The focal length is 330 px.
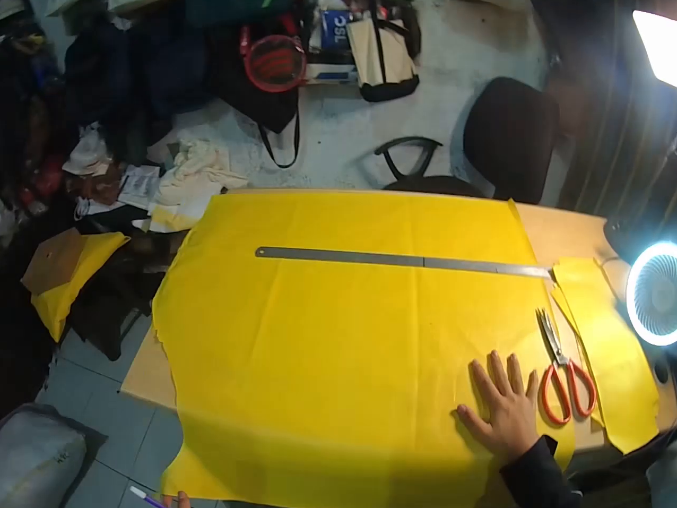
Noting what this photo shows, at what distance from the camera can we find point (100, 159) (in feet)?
4.267

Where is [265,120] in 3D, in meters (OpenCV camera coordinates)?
(-0.286, -0.568, 1.267)

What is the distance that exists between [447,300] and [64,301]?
137.2 cm

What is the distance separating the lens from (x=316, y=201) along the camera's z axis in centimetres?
77.3

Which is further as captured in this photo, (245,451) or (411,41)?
(411,41)

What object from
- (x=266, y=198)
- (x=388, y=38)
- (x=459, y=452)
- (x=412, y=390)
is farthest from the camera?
(x=388, y=38)

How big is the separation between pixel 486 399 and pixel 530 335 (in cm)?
15.4

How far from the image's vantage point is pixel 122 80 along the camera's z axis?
107.5 centimetres

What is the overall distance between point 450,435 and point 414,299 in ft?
0.781

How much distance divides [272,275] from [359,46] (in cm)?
82.2

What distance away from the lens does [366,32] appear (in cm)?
90.2

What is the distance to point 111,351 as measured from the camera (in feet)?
5.858

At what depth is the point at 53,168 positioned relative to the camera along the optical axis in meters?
1.169

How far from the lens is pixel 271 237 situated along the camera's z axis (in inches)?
26.69

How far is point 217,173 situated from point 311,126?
20.03 inches

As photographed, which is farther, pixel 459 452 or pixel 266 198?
pixel 266 198

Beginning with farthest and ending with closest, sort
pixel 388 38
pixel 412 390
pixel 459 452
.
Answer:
pixel 388 38 > pixel 412 390 > pixel 459 452

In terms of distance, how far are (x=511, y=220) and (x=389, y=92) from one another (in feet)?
2.297

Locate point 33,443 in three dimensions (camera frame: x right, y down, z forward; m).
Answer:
(-1.107, 0.711, 0.646)

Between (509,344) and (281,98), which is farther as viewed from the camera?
(281,98)

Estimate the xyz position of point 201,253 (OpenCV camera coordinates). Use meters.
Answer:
(-0.293, -0.003, 0.656)

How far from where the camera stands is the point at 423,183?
1406 mm

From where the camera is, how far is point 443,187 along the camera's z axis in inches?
55.71
